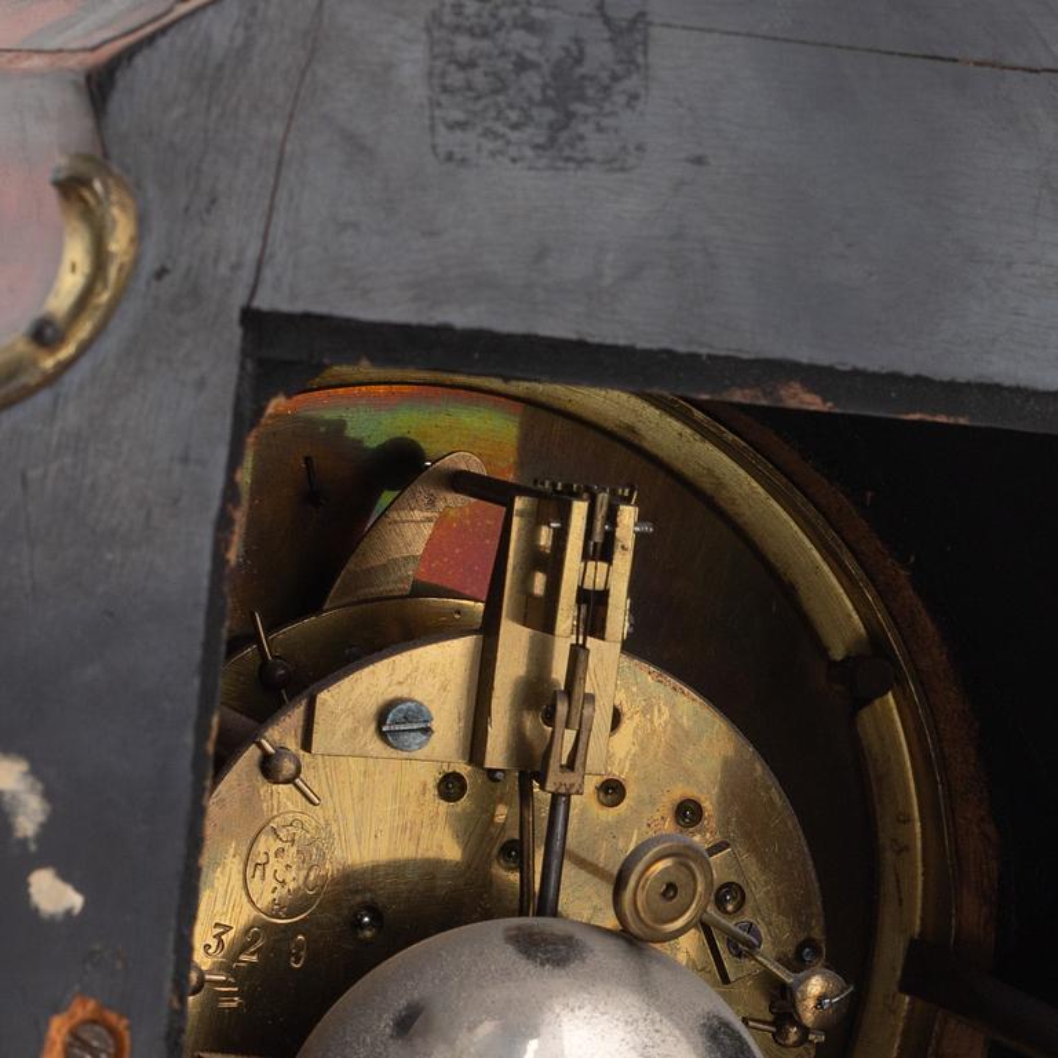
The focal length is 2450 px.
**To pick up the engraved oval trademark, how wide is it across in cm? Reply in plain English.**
Edge to edge, the engraved oval trademark spans 1.1 cm.

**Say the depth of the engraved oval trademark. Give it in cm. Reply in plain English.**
From where the picture was taken, the engraved oval trademark is about 32.2 cm away.

